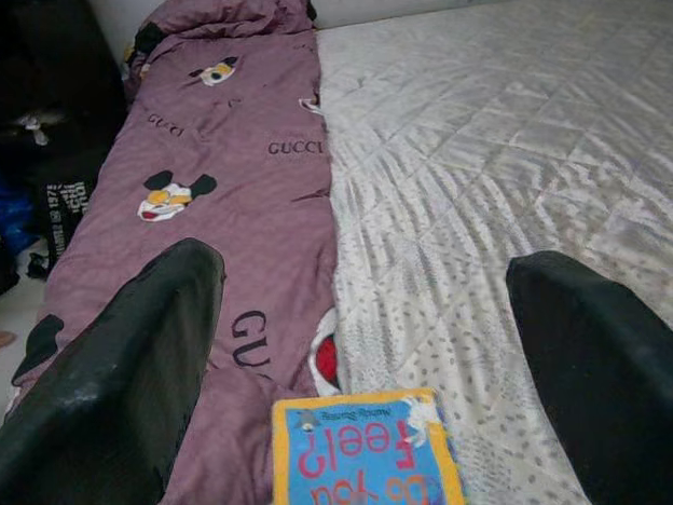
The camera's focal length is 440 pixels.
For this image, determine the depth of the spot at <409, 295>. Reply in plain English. From the lens, the spot at <409, 295> is about 54.8 centimetres away.
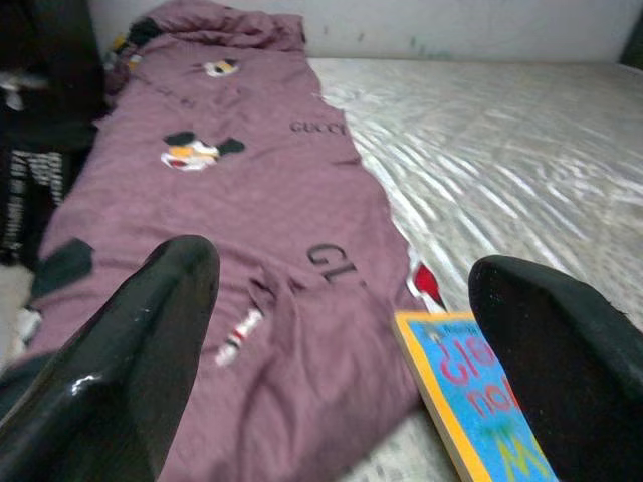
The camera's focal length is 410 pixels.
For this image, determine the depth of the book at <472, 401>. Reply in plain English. From the lens, the book at <472, 401> is about 30.4 centimetres away.
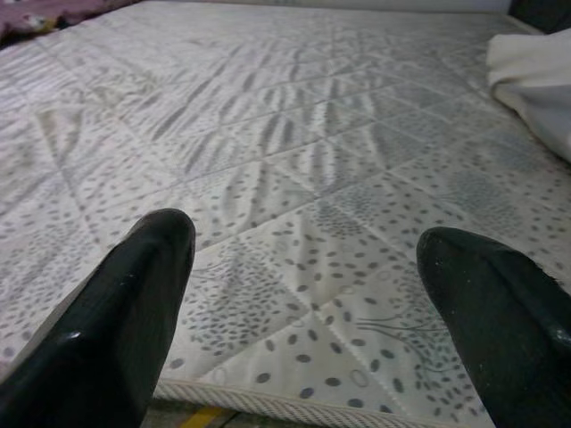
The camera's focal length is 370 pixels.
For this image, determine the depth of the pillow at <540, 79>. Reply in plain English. From the lens, the pillow at <540, 79> is about 46.4 centimetres away.
